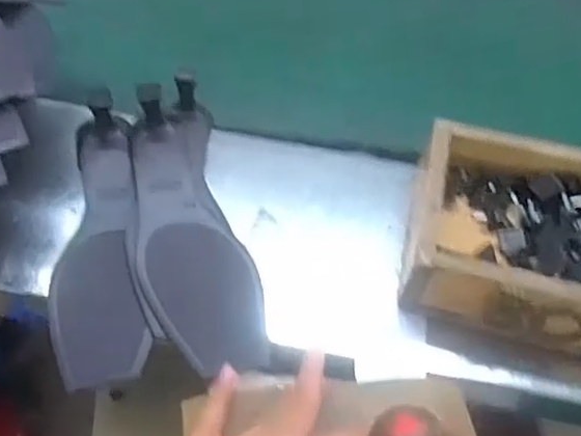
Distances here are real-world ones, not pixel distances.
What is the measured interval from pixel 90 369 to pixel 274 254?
162mm

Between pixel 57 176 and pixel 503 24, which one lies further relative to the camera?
pixel 503 24

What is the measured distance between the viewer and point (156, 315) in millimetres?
475

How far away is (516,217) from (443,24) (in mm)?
347

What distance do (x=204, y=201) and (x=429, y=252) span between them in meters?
0.18

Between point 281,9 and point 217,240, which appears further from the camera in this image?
point 281,9

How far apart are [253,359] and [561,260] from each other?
237mm

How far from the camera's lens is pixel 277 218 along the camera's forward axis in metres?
0.55

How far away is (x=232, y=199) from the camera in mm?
553

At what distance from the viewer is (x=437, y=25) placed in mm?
804

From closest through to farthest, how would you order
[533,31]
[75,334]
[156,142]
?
[75,334] < [156,142] < [533,31]

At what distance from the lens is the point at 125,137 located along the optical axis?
57.2cm

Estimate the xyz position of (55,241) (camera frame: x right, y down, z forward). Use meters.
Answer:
(-0.181, 0.018, 0.510)

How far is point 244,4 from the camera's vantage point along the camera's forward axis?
32.31 inches

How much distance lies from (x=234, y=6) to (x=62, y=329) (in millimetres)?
498

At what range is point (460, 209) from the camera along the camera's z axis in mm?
557

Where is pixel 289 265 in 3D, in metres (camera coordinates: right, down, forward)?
(-0.001, 0.037, 0.525)

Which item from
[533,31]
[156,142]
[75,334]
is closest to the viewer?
[75,334]

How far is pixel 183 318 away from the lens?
477mm

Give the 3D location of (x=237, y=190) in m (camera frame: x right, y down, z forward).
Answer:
(-0.045, -0.023, 0.560)

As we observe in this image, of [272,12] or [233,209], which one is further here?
[272,12]

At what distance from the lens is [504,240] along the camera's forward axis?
52.9 centimetres

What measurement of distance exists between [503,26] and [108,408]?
0.60m
